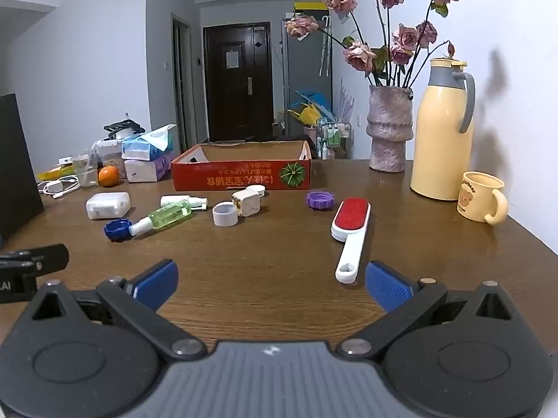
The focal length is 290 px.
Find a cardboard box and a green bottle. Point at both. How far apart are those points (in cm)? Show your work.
Cardboard box: at (275, 165), depth ≈ 64.4 cm
Green bottle: at (174, 212), depth ≈ 51.9 cm
Difference across the image ≈ 21.4 cm
Depth difference = 64.4 − 51.9 = 12.5 cm
Total distance = √(difference across the image² + depth difference²) = √(21.4² + 12.5²) = 24.8 cm
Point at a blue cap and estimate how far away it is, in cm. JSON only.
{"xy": [117, 230], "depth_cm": 45.4}
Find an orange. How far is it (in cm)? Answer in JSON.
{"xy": [109, 174], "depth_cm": 73.5}
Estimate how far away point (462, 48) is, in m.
0.656
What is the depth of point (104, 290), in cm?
7.6
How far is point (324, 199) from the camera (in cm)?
57.1
